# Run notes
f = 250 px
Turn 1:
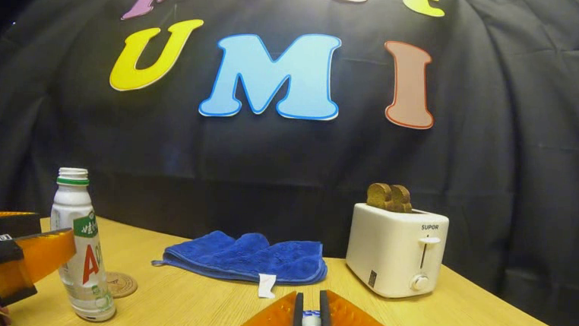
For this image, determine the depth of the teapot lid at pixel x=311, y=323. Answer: 8.7 centimetres
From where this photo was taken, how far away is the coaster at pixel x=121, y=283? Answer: 26.1 centimetres
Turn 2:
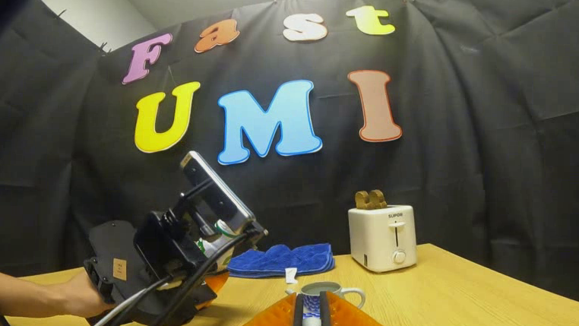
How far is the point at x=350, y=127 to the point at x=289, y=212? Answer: 38.2 centimetres
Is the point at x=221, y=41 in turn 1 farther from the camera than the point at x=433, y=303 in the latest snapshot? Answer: Yes
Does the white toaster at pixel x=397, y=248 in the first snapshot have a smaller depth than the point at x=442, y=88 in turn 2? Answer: Yes
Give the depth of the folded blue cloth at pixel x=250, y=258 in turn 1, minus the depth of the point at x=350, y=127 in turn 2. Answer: -39.6 centimetres
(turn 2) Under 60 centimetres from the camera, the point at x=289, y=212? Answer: No
